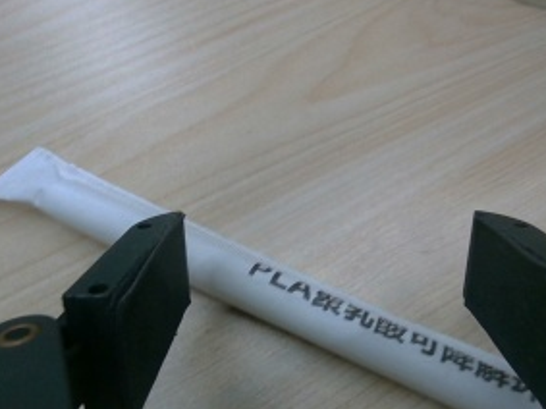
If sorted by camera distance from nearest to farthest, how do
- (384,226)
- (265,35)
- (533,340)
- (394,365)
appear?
(533,340) → (394,365) → (384,226) → (265,35)

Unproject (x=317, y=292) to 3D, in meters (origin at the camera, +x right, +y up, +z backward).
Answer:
(0.012, -0.023, -0.107)

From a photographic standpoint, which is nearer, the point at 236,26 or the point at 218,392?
the point at 218,392

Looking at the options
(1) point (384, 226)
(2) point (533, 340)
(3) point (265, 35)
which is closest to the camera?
(2) point (533, 340)

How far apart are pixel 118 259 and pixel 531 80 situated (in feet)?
0.529

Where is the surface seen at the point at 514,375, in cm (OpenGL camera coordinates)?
(5.5, -3.9, -9.2)

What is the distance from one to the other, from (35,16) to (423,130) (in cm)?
17.4

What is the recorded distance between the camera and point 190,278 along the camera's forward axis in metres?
0.120

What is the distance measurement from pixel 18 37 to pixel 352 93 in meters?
0.144

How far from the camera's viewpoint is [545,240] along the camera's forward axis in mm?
77

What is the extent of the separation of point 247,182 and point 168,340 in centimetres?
6.7

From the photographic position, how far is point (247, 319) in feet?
0.385

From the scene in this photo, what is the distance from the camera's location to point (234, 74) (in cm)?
16.7

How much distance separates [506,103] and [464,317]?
0.281ft

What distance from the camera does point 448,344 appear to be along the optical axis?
0.099 m

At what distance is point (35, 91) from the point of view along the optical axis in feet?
0.551

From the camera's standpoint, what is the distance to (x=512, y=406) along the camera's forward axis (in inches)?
3.61

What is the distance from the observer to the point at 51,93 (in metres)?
0.167

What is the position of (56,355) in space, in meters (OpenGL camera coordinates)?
(-0.030, -0.021, -0.059)

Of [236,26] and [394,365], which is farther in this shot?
[236,26]

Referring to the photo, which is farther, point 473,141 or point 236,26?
point 236,26

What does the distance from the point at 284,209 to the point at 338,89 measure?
0.056m

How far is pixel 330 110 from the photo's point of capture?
0.154 meters
